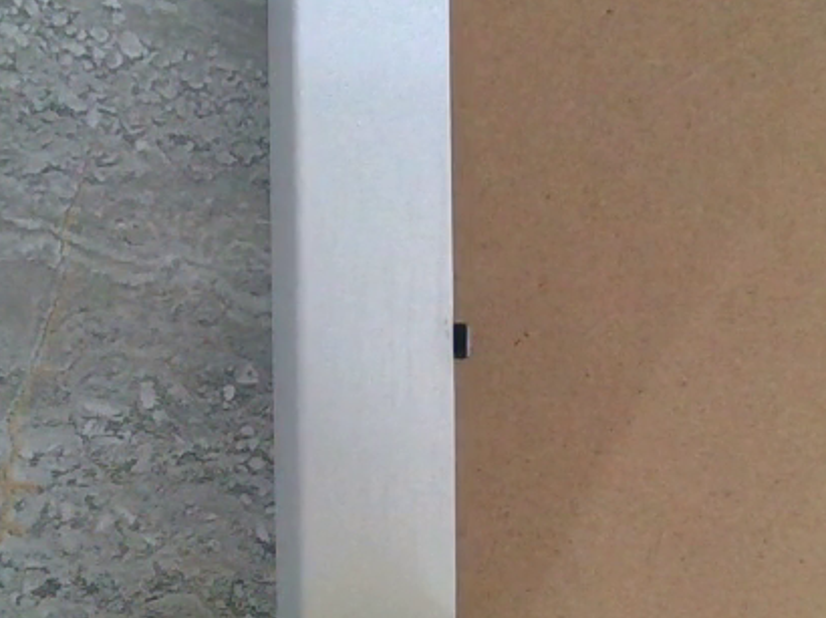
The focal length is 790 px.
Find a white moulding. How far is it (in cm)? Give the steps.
Location: (359, 59)
Opposite edges: (276, 401), (452, 399)
Apparent span = sqrt((452 - 276)^2 + (401 - 399)^2) = 176 px
Actual span ≈ 2.0 cm
Depth = focal length * actual span / apparent span = 790 * 2.0 / 176 = 9.0 cm
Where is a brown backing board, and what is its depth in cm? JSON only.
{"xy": [726, 119], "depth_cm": 12.5}
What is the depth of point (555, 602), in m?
0.12
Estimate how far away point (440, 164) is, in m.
0.09
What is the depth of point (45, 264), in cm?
10.5
